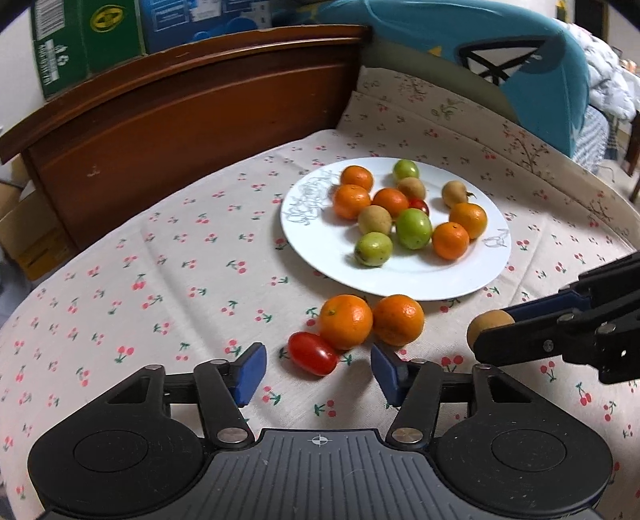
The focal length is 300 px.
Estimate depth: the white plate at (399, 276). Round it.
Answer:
8 inches
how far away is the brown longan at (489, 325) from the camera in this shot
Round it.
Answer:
5 inches
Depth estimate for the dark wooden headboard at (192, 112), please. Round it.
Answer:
11 inches
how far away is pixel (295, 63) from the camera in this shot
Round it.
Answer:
12 inches
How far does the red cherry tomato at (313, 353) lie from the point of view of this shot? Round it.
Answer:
6 inches
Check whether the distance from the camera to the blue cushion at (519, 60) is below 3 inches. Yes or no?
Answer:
no
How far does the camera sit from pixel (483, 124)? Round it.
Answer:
11 inches
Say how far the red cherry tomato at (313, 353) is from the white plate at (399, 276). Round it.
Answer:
3 inches
